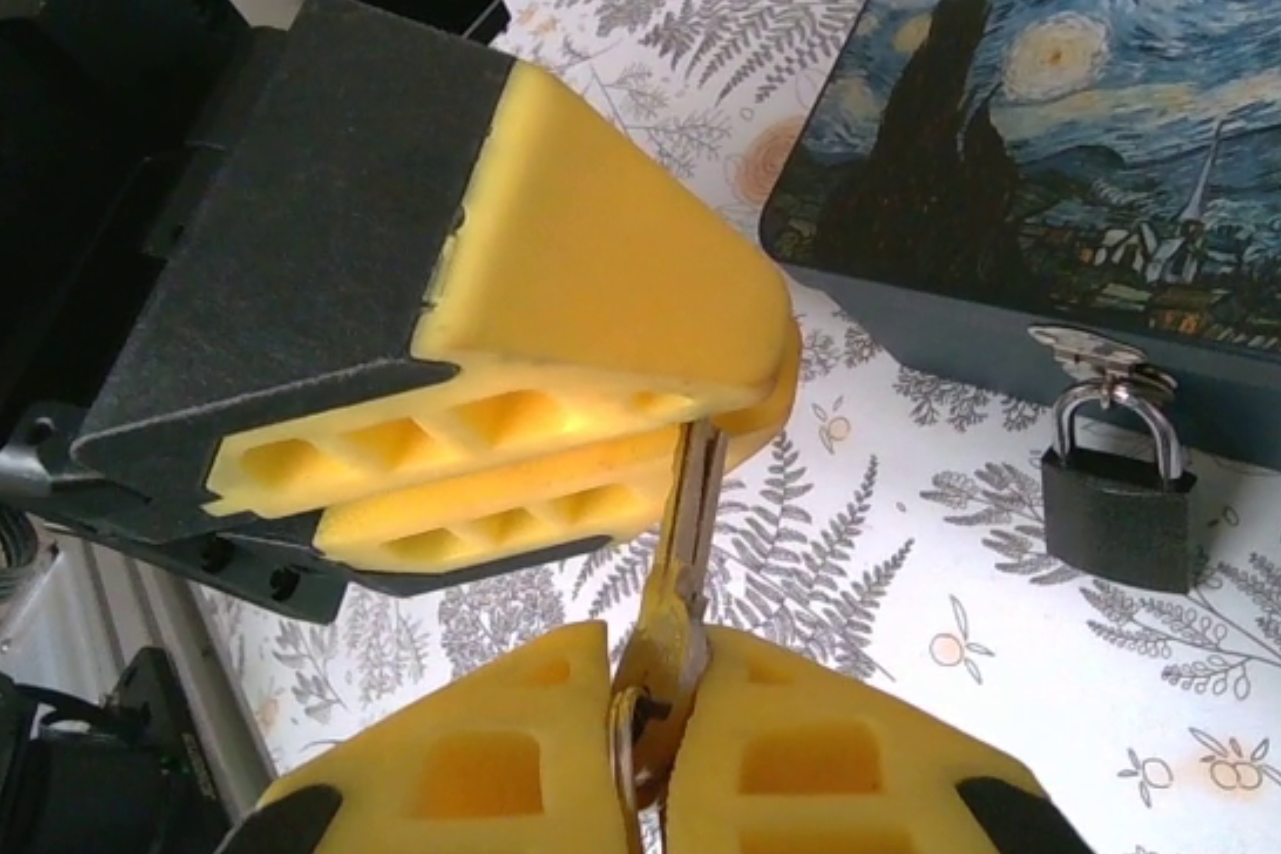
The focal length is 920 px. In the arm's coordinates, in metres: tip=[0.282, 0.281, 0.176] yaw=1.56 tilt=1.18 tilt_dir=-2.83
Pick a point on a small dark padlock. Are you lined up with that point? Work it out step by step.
Small dark padlock: pixel (1115, 510)
Going straight down, the gripper lands at: (1101, 835)
Offset right in the picture ≈ 0.028 m
Offset up in the picture ≈ 0.058 m
Picture right, in the arm's axes = (cos(yaw), sin(yaw)) = (cos(1.56), sin(1.56)) = (0.011, 1.000)
Picture up, in the arm's axes = (-sin(yaw), cos(yaw)) = (-1.000, 0.011)
Move = offset right * picture right + offset up * picture up = 0.028 * (0.011, 1.000) + 0.058 * (-1.000, 0.011) = (-0.058, 0.029) m
Goal = tip + move = (0.282, 0.281) + (-0.058, 0.029) = (0.224, 0.310) m
Length of the move = sqrt((-0.058)^2 + 0.029^2) = 0.065 m
Lined up (within 0.02 m)? 0.065 >= 0.02, so no
